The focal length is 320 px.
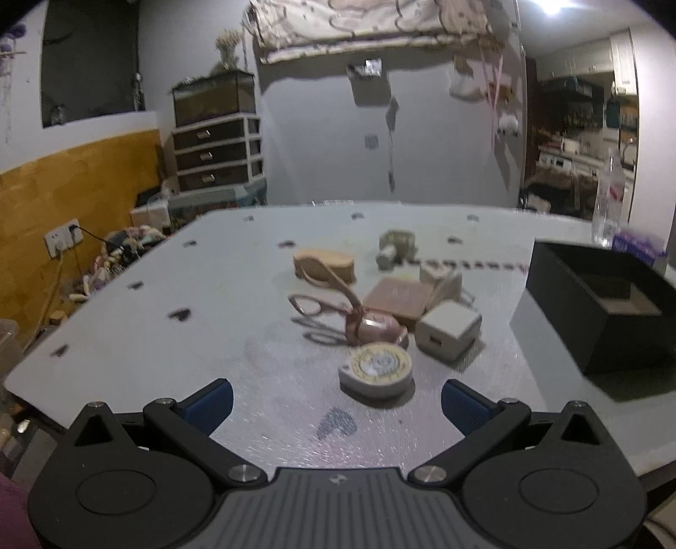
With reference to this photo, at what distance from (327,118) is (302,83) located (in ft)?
0.621

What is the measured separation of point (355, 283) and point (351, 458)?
244mm

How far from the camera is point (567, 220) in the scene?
0.645 meters

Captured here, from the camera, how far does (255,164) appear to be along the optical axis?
1151mm

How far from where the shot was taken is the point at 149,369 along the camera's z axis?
270 millimetres

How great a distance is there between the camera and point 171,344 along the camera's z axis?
30.3 cm

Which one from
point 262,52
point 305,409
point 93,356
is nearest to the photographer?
point 305,409

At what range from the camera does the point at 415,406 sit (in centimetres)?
22.6

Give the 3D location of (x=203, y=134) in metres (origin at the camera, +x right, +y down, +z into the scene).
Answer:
(-0.513, -0.670, 1.003)

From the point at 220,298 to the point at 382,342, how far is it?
0.718 ft

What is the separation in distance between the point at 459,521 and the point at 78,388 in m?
0.356

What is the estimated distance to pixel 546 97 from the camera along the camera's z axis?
7.311ft

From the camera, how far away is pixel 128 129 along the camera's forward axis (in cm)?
100.3

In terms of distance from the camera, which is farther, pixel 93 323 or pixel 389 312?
pixel 93 323

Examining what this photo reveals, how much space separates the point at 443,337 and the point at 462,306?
0.162 feet

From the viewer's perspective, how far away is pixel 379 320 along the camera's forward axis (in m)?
0.290

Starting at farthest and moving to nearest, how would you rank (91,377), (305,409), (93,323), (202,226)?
(202,226) → (93,323) → (91,377) → (305,409)

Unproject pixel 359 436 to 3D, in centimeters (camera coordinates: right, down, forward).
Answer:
(1.5, 8.9, 20.8)

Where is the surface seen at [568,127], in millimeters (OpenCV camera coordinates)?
(2491, -1950, 2284)

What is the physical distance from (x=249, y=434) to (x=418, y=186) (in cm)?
124.9

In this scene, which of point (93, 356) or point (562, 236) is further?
point (562, 236)

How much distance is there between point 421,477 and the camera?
2.33 inches

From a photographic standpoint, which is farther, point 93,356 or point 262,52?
point 262,52
